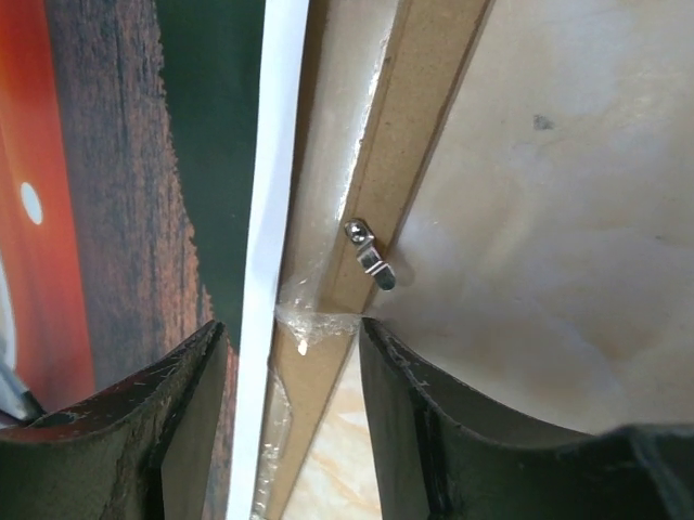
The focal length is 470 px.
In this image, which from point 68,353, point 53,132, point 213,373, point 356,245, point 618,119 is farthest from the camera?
point 68,353

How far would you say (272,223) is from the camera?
0.15 m

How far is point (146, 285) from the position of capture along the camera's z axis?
0.725ft

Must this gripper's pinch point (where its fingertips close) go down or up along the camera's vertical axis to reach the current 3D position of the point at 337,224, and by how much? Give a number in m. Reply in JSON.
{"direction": "up", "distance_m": 0.032}

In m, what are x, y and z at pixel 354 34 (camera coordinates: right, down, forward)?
(0.002, -0.058, 0.120)

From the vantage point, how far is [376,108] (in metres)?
0.12

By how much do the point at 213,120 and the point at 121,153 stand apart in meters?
0.07

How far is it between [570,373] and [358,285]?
61 mm

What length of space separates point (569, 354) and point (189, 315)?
15.3cm

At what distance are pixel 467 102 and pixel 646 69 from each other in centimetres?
3.4

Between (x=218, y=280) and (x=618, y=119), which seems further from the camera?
(x=218, y=280)

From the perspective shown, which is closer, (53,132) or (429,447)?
(429,447)

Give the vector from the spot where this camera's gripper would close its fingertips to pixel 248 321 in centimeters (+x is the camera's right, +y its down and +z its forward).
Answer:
(-2.1, 0.2, 3.1)

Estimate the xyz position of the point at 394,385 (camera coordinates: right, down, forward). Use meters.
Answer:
(0.010, 0.027, 0.102)

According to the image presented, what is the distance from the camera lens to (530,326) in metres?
0.12

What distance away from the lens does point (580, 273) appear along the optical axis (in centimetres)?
10.8

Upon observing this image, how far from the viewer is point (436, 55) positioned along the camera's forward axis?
111mm

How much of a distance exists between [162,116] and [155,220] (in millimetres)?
47

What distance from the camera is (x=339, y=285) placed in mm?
149

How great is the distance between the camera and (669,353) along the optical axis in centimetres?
10.4

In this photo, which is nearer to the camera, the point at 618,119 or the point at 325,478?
the point at 618,119

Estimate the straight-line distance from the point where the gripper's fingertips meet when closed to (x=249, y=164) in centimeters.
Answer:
5.5

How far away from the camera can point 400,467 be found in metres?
0.09

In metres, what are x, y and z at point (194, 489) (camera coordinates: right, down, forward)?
(-0.034, 0.052, 0.102)

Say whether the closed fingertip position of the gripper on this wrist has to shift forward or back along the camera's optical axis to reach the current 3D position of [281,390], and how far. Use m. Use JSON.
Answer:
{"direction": "forward", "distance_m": 0.036}

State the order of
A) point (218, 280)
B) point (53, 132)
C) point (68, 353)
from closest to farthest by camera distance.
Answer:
point (218, 280) < point (53, 132) < point (68, 353)

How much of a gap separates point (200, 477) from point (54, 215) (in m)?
0.22
